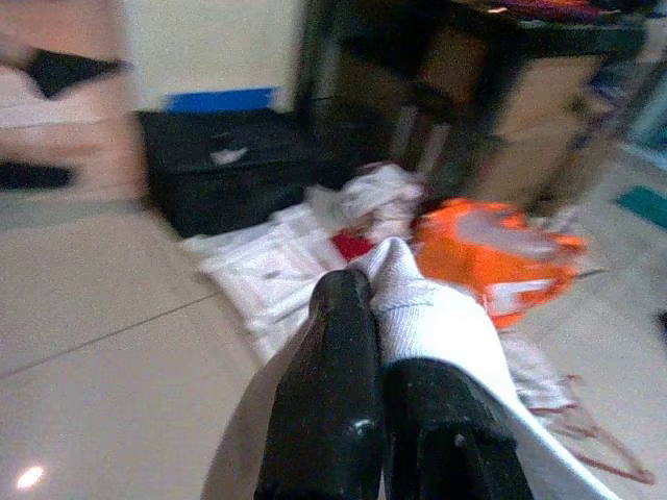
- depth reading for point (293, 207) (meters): 1.26
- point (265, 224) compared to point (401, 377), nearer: point (401, 377)
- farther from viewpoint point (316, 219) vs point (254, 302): point (316, 219)
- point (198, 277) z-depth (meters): 1.11
